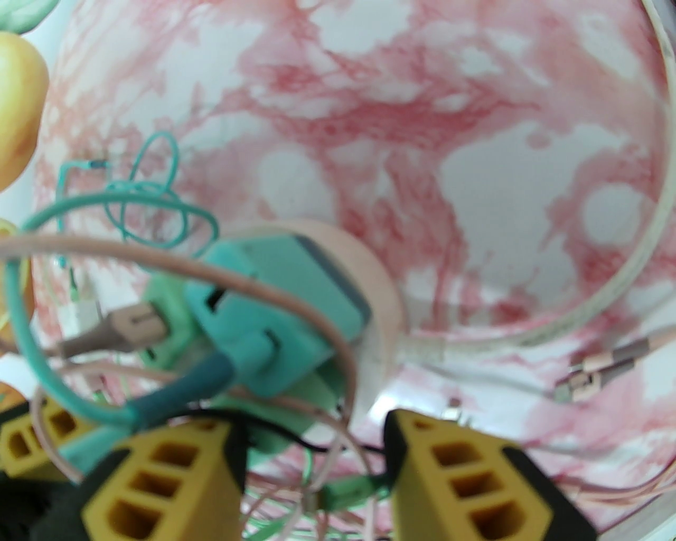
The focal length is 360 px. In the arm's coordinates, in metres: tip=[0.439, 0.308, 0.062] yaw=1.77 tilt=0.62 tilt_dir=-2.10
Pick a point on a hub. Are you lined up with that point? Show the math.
Hub: pixel (385, 301)
Where the gripper would land if it went straight down: (369, 384)
Offset right in the picture ≈ 0.001 m
Offset up in the picture ≈ 0.028 m
Picture right, in the arm's axes = (cos(yaw), sin(yaw)) = (cos(1.77), sin(1.77)) = (-0.198, 0.980)
Picture up, in the arm's axes = (-sin(yaw), cos(yaw)) = (-0.980, -0.198)
Move = offset right * picture right + offset up * picture up = 0.001 * (-0.198, 0.980) + 0.028 * (-0.980, -0.198) = (-0.028, -0.005) m
Goal = tip + move = (0.439, 0.308) + (-0.028, -0.005) = (0.411, 0.303) m
Distance to move = sqrt((-0.028)^2 + (-0.005)^2) = 0.028 m
Lined up (within 0.02 m)? 0.028 >= 0.02, so no
